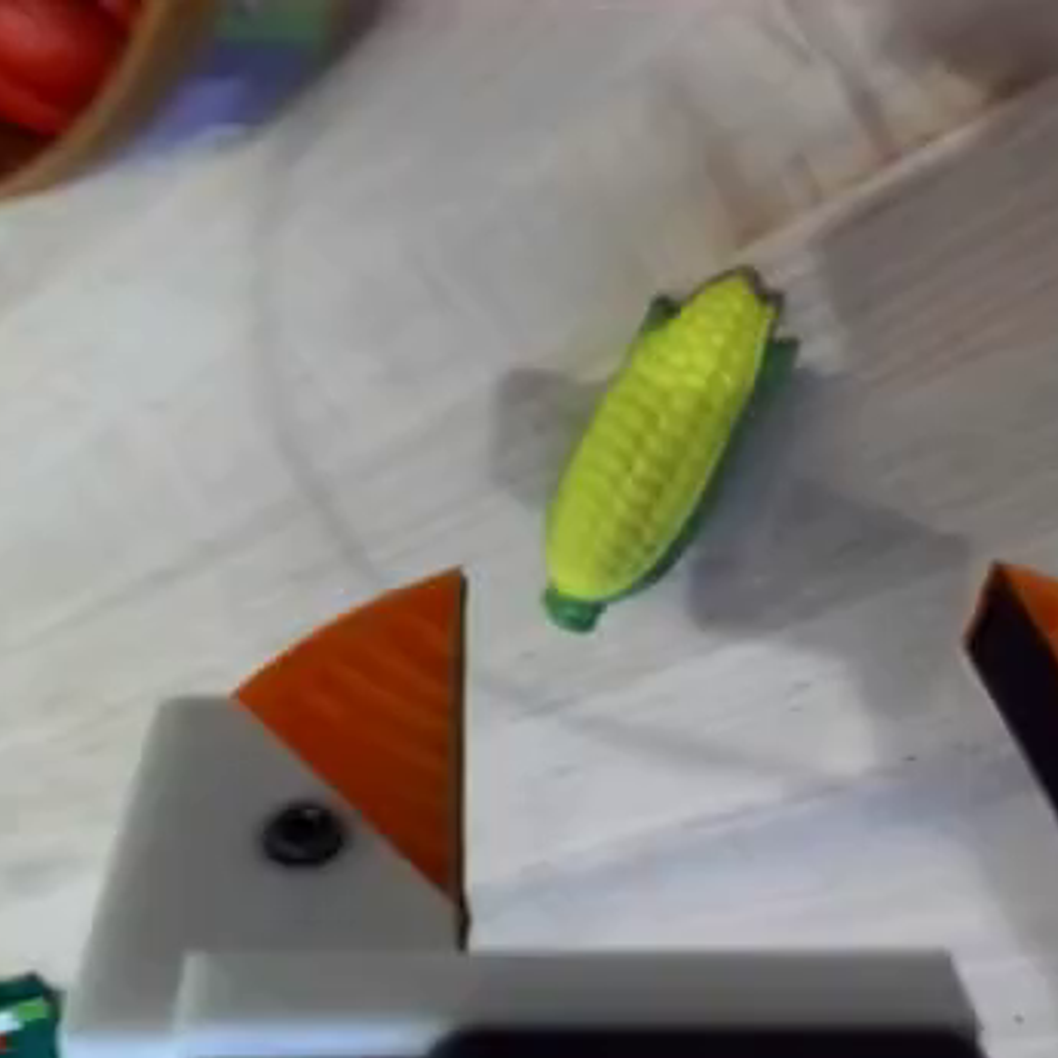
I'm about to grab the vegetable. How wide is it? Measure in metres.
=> 0.033 meters
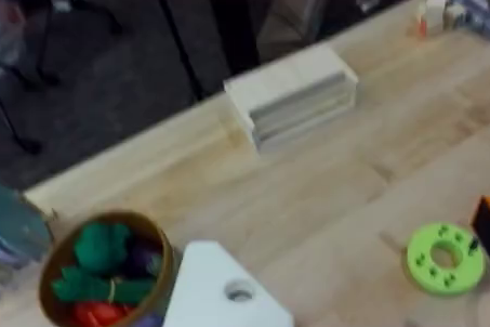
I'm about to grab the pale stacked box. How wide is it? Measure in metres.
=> 0.119 meters
